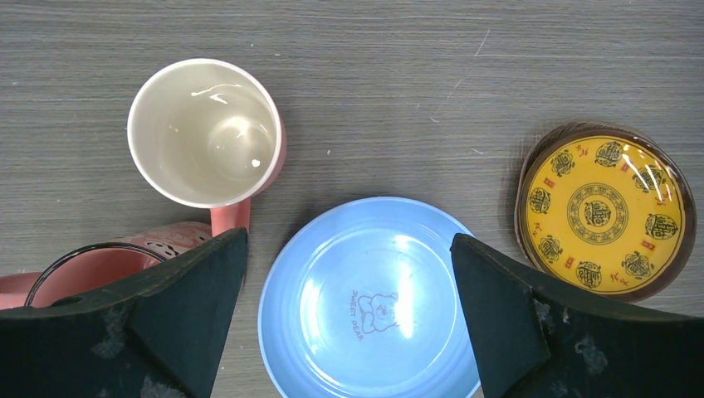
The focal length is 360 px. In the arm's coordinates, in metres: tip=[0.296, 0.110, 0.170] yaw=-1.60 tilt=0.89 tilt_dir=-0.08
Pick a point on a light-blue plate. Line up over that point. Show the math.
Light-blue plate: at (365, 336)
Where the gripper would land: (337, 221)
Offset right in the image ≈ 0.026 m
Offset up in the image ≈ -0.099 m
Image right, in the arm's axes = (cos(yaw), sin(yaw)) = (cos(-1.60), sin(-1.60)) = (-0.029, -1.000)
Image up, in the arm's axes = (-sin(yaw), cos(yaw)) = (1.000, -0.029)
Move = offset right · image right + offset up · image up = 0.026 · (-0.029, -1.000) + (-0.099) · (1.000, -0.029) = (-0.100, -0.023) m
Target = tip + move = (0.296, 0.110) + (-0.100, -0.023) = (0.196, 0.087) m
Distance to move = √((-0.100)² + (-0.023)²) = 0.103 m
Already lined up (within 0.02 m)? 0.103 ≥ 0.02, so no
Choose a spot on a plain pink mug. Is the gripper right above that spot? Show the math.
Plain pink mug: at (206, 133)
Where the gripper would land: (337, 221)
Offset right in the image ≈ -0.102 m
Offset up in the image ≈ 0.068 m
Image right, in the arm's axes = (cos(yaw), sin(yaw)) = (cos(-1.60), sin(-1.60)) = (-0.029, -1.000)
Image up, in the arm's axes = (-sin(yaw), cos(yaw)) = (1.000, -0.029)
Move = offset right · image right + offset up · image up = -0.102 · (-0.029, -1.000) + 0.068 · (1.000, -0.029) = (0.071, 0.100) m
Target = tip + move = (0.296, 0.110) + (0.071, 0.100) = (0.367, 0.210) m
Distance to move = √(0.071² + 0.100²) = 0.123 m
Lined up (within 0.02 m)? 0.123 ≥ 0.02, so no
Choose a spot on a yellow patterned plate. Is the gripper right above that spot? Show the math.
Yellow patterned plate: at (607, 215)
Where the gripper would land: (337, 221)
Offset right in the image ≈ 0.240 m
Offset up in the image ≈ 0.006 m
Image right, in the arm's axes = (cos(yaw), sin(yaw)) = (cos(-1.60), sin(-1.60)) = (-0.029, -1.000)
Image up, in the arm's axes = (-sin(yaw), cos(yaw)) = (1.000, -0.029)
Move = offset right · image right + offset up · image up = 0.240 · (-0.029, -1.000) + 0.006 · (1.000, -0.029) = (-0.001, -0.240) m
Target = tip + move = (0.296, 0.110) + (-0.001, -0.240) = (0.295, -0.130) m
Distance to move = √((-0.001)² + (-0.240)²) = 0.240 m
Lined up (within 0.02 m)? 0.240 ≥ 0.02, so no
